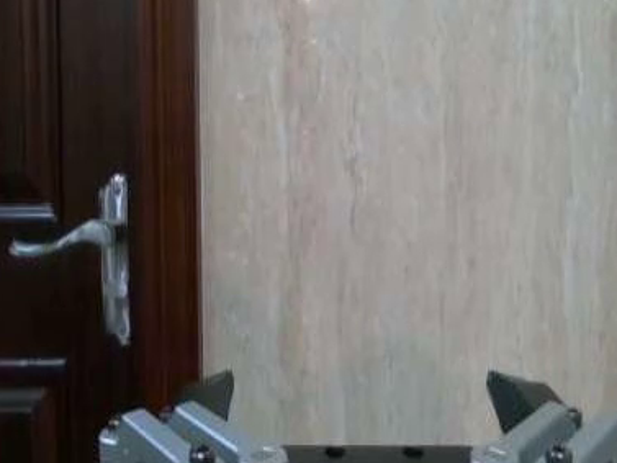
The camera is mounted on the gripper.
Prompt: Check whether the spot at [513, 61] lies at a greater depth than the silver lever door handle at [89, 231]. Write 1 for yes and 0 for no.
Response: 0

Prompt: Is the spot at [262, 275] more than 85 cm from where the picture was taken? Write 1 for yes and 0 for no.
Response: 0

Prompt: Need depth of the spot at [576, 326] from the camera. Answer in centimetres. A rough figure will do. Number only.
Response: 53

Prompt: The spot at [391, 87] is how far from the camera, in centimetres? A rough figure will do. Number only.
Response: 52

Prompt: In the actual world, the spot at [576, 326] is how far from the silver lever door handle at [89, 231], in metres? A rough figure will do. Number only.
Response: 0.52

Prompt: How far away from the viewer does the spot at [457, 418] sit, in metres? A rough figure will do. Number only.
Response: 0.54

